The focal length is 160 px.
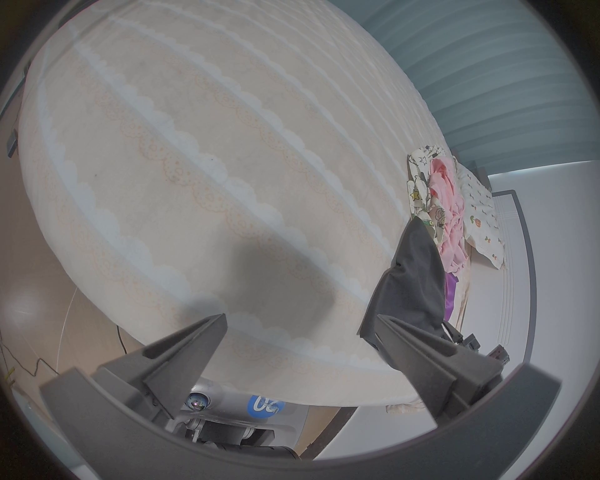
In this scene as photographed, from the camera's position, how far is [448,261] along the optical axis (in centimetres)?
31.9

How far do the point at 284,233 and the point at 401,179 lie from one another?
246 millimetres

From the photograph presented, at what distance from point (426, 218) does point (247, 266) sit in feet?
0.99

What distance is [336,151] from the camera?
0.553 feet

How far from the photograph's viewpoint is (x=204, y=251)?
0.10 meters

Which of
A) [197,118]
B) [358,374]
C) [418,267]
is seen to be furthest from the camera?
[418,267]

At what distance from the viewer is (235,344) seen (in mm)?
103

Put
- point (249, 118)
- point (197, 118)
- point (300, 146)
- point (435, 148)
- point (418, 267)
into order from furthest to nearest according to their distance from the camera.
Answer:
point (435, 148), point (418, 267), point (300, 146), point (249, 118), point (197, 118)

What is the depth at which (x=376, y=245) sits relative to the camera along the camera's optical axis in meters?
0.19

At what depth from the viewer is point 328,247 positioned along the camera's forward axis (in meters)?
0.15

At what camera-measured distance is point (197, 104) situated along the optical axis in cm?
9.5

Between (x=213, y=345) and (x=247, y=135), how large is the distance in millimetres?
151

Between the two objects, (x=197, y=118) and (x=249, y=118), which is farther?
(x=249, y=118)

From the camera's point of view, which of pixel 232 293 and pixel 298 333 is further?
pixel 298 333

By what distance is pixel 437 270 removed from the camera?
23.8 centimetres

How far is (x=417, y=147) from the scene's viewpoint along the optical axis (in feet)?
1.11

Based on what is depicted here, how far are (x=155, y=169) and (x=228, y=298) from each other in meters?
0.10

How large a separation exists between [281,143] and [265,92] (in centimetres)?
6.6

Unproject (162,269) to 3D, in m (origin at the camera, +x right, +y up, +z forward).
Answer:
(-0.085, -0.018, 0.083)

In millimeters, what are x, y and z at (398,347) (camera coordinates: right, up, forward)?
(49, -53, 64)

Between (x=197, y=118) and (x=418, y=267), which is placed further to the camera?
(x=418, y=267)

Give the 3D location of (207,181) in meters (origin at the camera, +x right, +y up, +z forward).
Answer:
(-0.064, 0.041, 0.101)

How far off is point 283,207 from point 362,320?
15.5 centimetres
